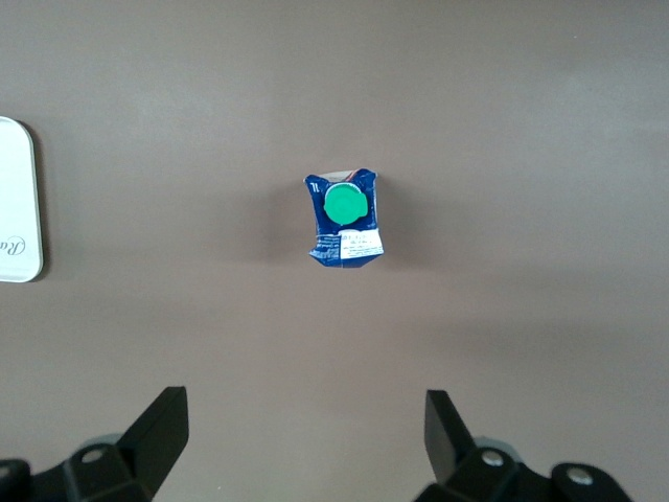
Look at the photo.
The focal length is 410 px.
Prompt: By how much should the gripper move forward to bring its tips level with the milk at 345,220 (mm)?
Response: 170

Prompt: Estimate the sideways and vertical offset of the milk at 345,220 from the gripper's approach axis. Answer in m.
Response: 0.019 to the right, then 0.067 up

